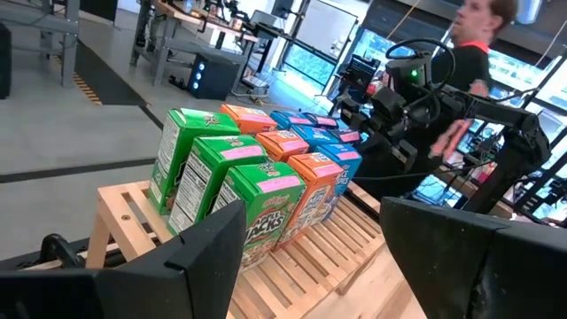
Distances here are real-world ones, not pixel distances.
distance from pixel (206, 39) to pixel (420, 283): 12 feet.
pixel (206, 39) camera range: 11 feet.
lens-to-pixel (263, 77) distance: 13 feet.
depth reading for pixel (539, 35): 10 feet.
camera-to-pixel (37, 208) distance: 4 feet.
